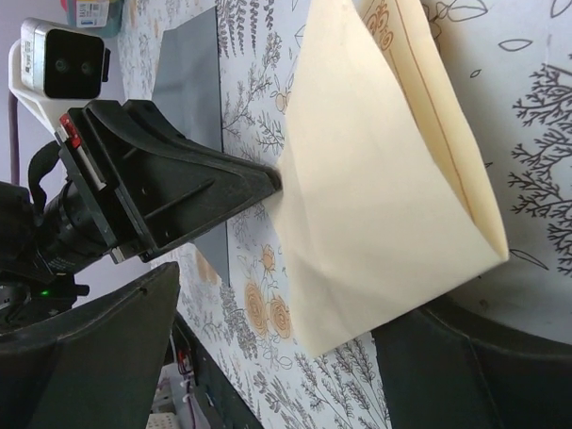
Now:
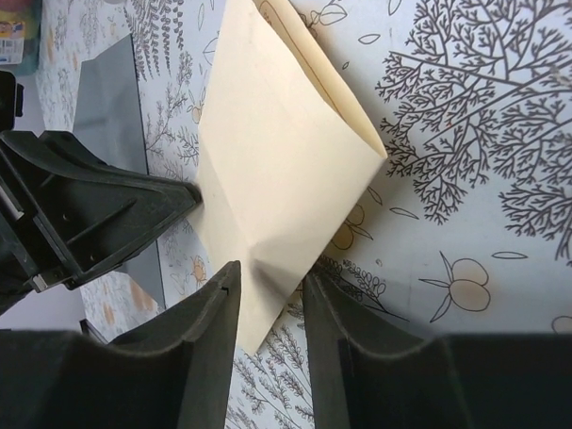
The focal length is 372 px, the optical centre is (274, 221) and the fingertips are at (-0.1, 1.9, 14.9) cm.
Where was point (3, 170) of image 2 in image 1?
[89, 139]
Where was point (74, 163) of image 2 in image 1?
[156, 136]
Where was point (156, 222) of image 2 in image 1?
[233, 205]
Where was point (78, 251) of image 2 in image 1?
[154, 226]
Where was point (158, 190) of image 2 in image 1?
[238, 174]
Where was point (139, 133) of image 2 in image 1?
[217, 111]
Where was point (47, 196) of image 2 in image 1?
[128, 169]
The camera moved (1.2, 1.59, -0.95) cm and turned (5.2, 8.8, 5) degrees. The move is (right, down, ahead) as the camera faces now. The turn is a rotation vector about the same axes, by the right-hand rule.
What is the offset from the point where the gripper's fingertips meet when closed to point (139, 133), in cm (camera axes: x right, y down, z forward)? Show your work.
Match in image 1: (217, 111)
Lens distortion: small
With the camera's turn undone = (217, 111) rotated by (-5.2, -8.8, -5) degrees = (150, 151)
Disparity in y = 151 - 133 = 18 px
Pixels from centre = 151 - 221 = -70 px
Depth = (focal length * move down - pixels from centre * move ahead) / disparity = (372 * 1.59 - (-70) * (-0.95)) / 18 = (591.48 - 66.5) / 18 = 524.98 / 18 = 29.2 cm
Right of the camera = (x - centre x) * depth / focal length = (139 - 274) * 29.2 / 372 = -10.6 cm
Down from the camera = (y - centre y) * depth / focal length = (133 - 221) * 29.2 / 372 = -6.9 cm
Offset = (right, down, depth) - fingertips = (-10.6, -6.9, 29.2) - (-0.1, 1.9, 14.9) = (-10.5, -8.8, 14.3) cm
Between the fingers? no
